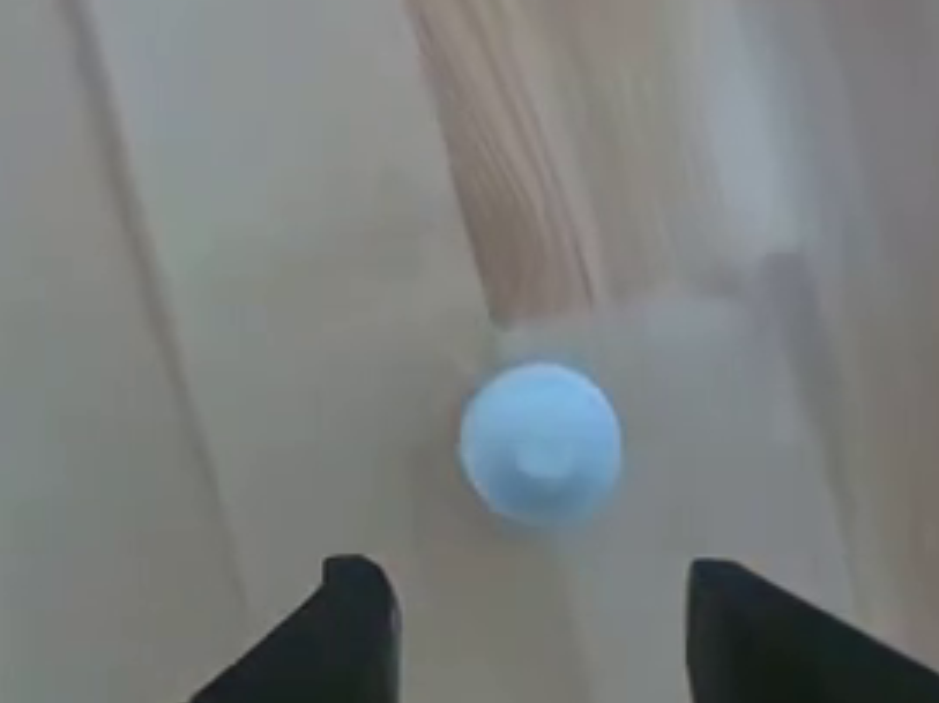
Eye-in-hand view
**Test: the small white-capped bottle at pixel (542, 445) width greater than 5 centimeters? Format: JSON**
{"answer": false}

